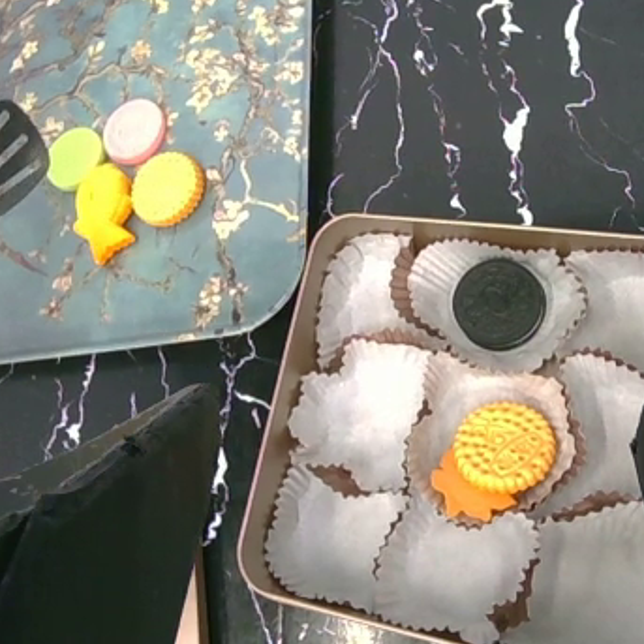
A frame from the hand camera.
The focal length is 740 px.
**Suppose a robot must pull the floral tray at (47, 25), not push it, so it lines up with the image centre. Which side of the floral tray at (47, 25) should the gripper hold, right or left?**
Right.

**In Hebrew reading order, which of the orange fish or the dark brown cookie at (498, 303) would be read last?**
The orange fish.

**If columns are counted from the image's left edge, is the orange fish's column number minus the orange round cookie at (502, 447)'s negative or positive?**
Negative.

**With y measured upward from the image's bottom edge, which of the orange round cookie at (502, 447) or the dark brown cookie at (498, 303) comes first when sorting by y ascending?**
The orange round cookie.

